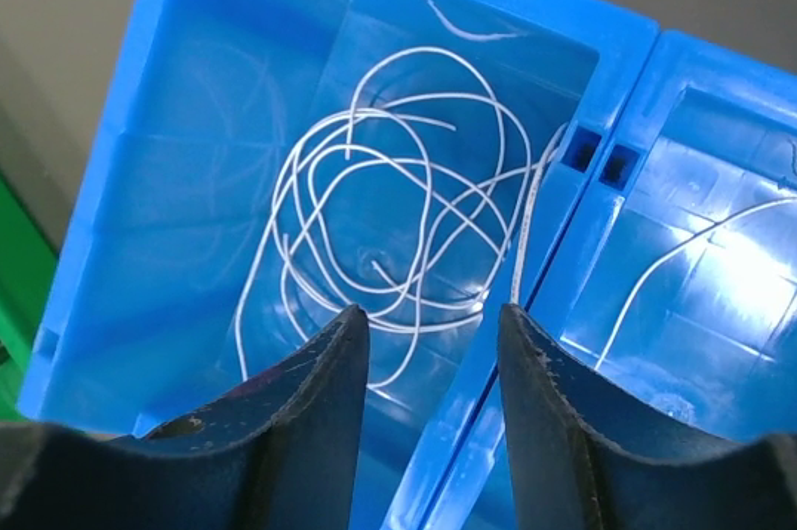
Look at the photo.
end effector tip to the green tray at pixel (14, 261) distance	0.28m
